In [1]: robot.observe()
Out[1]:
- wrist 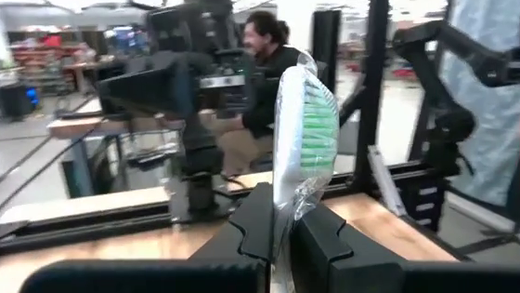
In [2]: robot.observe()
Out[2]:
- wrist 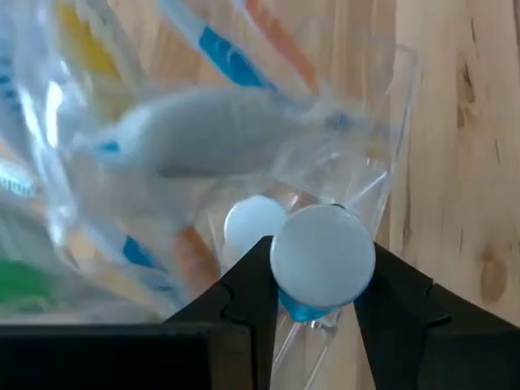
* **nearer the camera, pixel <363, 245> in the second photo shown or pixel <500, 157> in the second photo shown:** pixel <363, 245> in the second photo shown
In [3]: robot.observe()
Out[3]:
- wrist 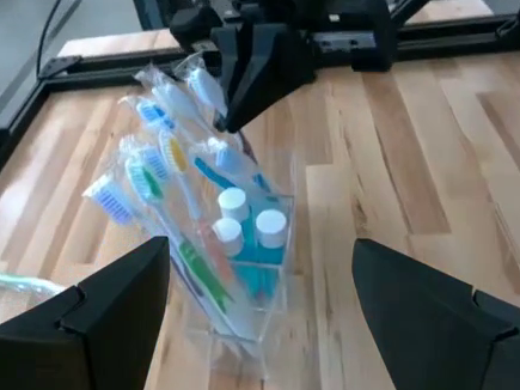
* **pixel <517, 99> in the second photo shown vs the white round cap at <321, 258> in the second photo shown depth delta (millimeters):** 155
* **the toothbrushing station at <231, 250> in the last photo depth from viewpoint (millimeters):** 293
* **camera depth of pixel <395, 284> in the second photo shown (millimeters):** 72
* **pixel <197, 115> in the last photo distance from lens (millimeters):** 278
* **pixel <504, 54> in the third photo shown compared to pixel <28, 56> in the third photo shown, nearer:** pixel <504, 54> in the third photo shown
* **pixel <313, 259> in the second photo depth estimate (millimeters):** 76
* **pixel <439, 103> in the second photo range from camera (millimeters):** 231
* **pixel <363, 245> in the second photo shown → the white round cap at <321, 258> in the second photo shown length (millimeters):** 10
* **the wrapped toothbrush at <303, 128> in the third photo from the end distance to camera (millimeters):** 84
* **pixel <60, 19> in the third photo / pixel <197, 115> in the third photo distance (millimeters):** 3420
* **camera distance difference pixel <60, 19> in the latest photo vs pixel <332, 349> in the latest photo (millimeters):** 2675
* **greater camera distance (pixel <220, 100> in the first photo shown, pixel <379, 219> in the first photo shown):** pixel <379, 219> in the first photo shown
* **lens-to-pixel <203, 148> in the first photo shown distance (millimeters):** 541
